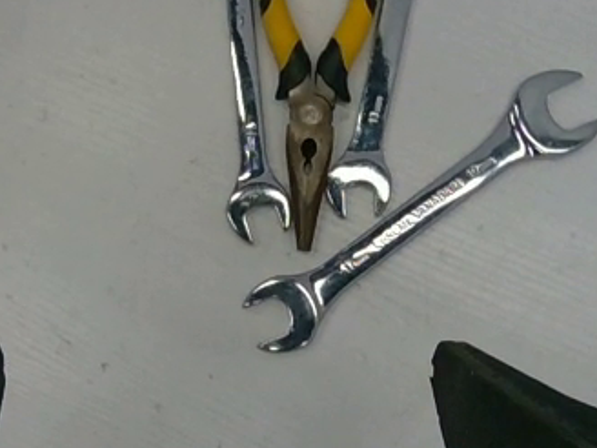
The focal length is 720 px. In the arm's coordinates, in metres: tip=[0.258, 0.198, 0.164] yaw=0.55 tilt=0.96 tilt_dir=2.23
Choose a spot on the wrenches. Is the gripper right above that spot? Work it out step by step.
Wrenches: at (246, 82)
Where the gripper would land: (273, 344)
Error right in the image ~ -0.011 m
Error up in the image ~ 0.120 m
Image right, in the arm's axes = (cos(yaw), sin(yaw)) = (cos(0.55), sin(0.55)) = (0.853, 0.523)
Image up, in the arm's axes = (-sin(yaw), cos(yaw)) = (-0.523, 0.853)
Move = error right * image right + error up * image up = -0.011 * (0.853, 0.523) + 0.120 * (-0.523, 0.853) = (-0.072, 0.097) m
Target = tip + move = (0.258, 0.198) + (-0.072, 0.097) = (0.186, 0.295) m
Distance to move = sqrt((-0.072)**2 + 0.097**2) = 0.121 m
Lined up (within 0.02 m)? 0.121 >= 0.02, so no
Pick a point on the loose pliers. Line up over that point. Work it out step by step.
Loose pliers: at (310, 110)
Where the gripper would land: (273, 344)
Error right in the image ~ 0.018 m
Error up in the image ~ 0.104 m
Image right, in the arm's axes = (cos(yaw), sin(yaw)) = (cos(0.55), sin(0.55)) = (0.853, 0.523)
Image up, in the arm's axes = (-sin(yaw), cos(yaw)) = (-0.523, 0.853)
Move = error right * image right + error up * image up = 0.018 * (0.853, 0.523) + 0.104 * (-0.523, 0.853) = (-0.039, 0.098) m
Target = tip + move = (0.258, 0.198) + (-0.039, 0.098) = (0.219, 0.296) m
Distance to move = sqrt((-0.039)**2 + 0.098**2) = 0.105 m
Lined up before moving (within 0.02 m)? 0.105 >= 0.02, so no
